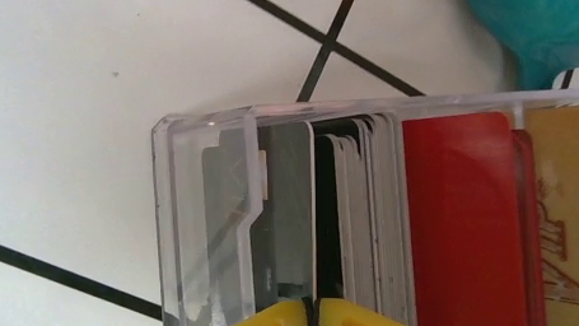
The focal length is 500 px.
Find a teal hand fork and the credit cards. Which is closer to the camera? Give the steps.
Teal hand fork: pixel (551, 5), depth ≈ 19.4 cm
Credit cards: pixel (462, 228), depth ≈ 11.1 cm
Depths: 11.1 < 19.4
Answer: credit cards
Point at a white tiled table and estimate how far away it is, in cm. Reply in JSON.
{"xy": [87, 24], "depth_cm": 14.4}
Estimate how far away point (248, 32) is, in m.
0.16
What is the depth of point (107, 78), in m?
0.14
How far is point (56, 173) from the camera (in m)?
0.14
